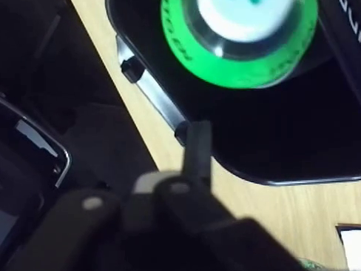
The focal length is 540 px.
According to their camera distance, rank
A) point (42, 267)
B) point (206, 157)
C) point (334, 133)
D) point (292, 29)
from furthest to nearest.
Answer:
point (334, 133)
point (292, 29)
point (206, 157)
point (42, 267)

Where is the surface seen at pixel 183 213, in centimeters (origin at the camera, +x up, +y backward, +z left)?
(-1.6, -11.3, -0.1)

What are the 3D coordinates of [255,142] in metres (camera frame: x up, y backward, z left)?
(-0.005, -0.387, -0.054)

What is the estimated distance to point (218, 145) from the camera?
38.8 centimetres

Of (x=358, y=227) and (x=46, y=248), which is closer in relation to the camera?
(x=46, y=248)

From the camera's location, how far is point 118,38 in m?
0.343

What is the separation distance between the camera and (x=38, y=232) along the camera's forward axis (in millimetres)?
110

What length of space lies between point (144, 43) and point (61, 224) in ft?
0.777

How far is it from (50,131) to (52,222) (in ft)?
5.979

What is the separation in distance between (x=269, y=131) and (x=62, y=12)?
1.516m

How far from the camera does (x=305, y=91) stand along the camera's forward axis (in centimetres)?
37.2

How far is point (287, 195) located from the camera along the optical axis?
0.774 m

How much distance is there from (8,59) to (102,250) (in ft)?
7.237

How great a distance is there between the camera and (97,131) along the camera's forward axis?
2.215 meters

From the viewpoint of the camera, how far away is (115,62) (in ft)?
2.300

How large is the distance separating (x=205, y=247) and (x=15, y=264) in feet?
0.109

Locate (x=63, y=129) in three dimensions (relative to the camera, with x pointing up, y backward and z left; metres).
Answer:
(0.029, -2.233, 0.467)

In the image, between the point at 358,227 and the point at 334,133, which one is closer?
the point at 334,133

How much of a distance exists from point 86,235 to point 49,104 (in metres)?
2.151

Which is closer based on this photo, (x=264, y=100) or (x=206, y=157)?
(x=206, y=157)

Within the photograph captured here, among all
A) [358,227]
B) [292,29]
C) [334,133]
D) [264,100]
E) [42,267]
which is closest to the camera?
[42,267]

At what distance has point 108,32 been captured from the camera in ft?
2.181

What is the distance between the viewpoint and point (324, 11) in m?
0.277
